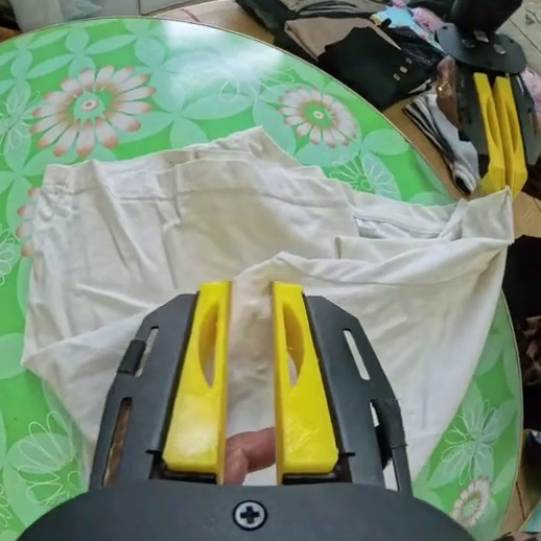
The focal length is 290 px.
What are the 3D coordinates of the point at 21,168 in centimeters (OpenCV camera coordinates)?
(-23.2, -10.3, 20.5)

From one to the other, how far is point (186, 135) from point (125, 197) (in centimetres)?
8.3

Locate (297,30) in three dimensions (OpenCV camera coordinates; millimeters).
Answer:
(97, -694, 692)

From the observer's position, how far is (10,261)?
18.3cm

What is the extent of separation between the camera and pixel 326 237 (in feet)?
0.78

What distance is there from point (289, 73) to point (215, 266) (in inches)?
9.79

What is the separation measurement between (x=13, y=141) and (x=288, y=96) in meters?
0.29

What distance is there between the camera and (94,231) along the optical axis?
0.20m

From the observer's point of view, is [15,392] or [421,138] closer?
[15,392]

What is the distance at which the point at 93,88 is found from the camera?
0.796 ft

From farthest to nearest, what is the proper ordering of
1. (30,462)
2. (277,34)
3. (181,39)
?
1. (277,34)
2. (181,39)
3. (30,462)

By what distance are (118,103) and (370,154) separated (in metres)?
0.26

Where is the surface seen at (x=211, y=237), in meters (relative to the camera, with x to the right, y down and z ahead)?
(-0.045, -0.026, 0.221)

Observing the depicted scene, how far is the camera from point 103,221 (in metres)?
0.21

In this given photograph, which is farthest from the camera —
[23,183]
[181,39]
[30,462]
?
[181,39]

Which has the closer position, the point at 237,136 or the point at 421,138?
the point at 237,136

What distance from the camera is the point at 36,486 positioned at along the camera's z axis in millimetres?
141

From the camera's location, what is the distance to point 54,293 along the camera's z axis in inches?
7.33

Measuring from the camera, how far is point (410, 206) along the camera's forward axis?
27.1cm

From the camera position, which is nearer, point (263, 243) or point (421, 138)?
point (263, 243)

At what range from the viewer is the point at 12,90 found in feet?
0.73

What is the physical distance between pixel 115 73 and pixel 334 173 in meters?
0.26

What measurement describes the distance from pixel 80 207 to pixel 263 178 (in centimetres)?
15.4
